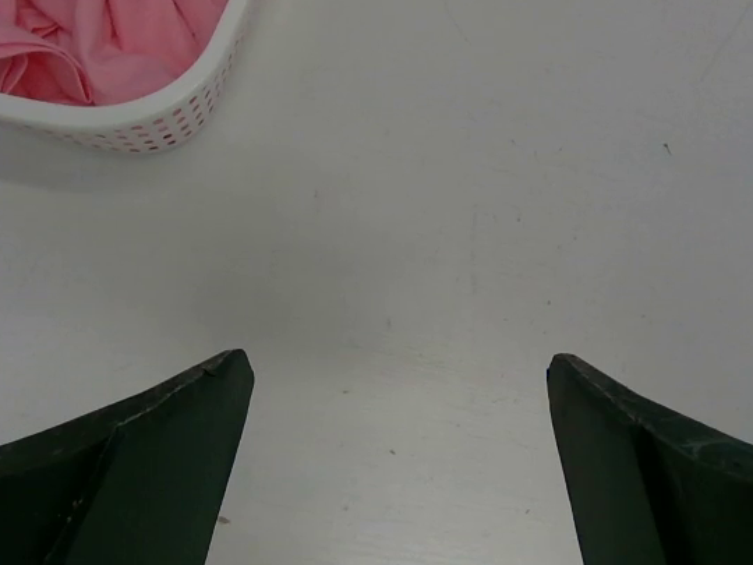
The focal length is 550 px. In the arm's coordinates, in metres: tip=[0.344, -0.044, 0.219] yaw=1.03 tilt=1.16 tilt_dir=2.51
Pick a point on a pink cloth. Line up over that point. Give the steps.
Pink cloth: at (81, 34)
Going straight down, the gripper lands at: (343, 414)
Offset right in the picture ≈ -0.163 m
Offset up in the picture ≈ 0.207 m
Picture right, in the arm's axes = (cos(yaw), sin(yaw)) = (cos(1.03), sin(1.03)) = (0.515, 0.857)
Picture up, in the arm's axes = (-sin(yaw), cos(yaw)) = (-0.857, 0.515)
Move = offset right × picture right + offset up × picture up = -0.163 × (0.515, 0.857) + 0.207 × (-0.857, 0.515) = (-0.261, -0.033) m
Target = tip + move = (0.344, -0.044) + (-0.261, -0.033) = (0.083, -0.077) m
Length of the move = √((-0.261)² + (-0.033)²) = 0.263 m
Lined up before moving (within 0.02 m)? 0.263 ≥ 0.02, so no
